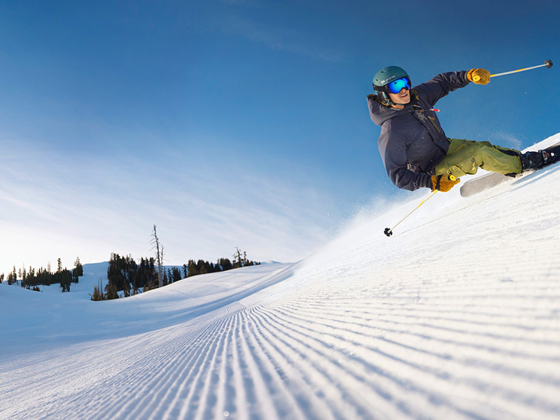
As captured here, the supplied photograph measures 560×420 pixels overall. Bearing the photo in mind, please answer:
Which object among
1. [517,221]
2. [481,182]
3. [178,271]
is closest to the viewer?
[517,221]

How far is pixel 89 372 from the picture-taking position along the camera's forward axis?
7.77 feet

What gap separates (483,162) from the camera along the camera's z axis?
417 cm

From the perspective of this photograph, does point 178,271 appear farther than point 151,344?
Yes

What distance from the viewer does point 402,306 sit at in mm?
1361

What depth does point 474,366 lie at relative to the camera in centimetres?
74

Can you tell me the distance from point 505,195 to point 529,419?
142 inches

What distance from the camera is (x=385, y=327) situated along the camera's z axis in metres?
1.17

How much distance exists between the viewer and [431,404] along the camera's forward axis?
2.18ft

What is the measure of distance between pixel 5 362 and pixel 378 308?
584 cm

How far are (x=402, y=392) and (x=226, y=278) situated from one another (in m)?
20.3

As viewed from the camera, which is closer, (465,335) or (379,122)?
(465,335)

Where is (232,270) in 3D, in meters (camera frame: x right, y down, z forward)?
(-3.54, 4.33, 23.47)

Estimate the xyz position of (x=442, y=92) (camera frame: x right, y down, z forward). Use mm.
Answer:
(2169, -1591, 4724)

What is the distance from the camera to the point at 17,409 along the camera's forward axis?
1.58 metres

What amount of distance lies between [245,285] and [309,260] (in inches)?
212

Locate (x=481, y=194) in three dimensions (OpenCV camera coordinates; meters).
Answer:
(2.75, -0.21, 4.86)

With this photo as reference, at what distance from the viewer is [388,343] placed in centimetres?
102

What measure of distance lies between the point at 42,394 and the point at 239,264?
5488 centimetres

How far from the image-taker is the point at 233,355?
1549 mm

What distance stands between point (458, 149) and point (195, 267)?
53.0 m

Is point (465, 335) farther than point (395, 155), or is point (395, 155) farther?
point (395, 155)

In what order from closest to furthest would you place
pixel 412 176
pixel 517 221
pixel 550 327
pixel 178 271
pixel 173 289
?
1. pixel 550 327
2. pixel 517 221
3. pixel 412 176
4. pixel 173 289
5. pixel 178 271
